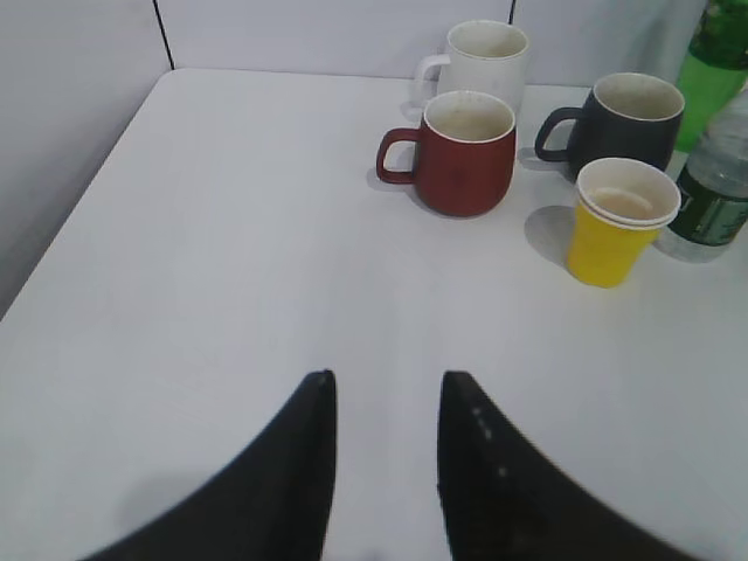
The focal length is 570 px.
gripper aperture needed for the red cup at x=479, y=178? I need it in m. Around 0.113m across.
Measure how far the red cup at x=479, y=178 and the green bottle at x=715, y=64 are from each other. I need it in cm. Somewhere around 25.3cm.
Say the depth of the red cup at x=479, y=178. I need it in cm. Close to 46.8cm.
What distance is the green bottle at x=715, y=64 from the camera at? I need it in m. Depth: 0.523m.
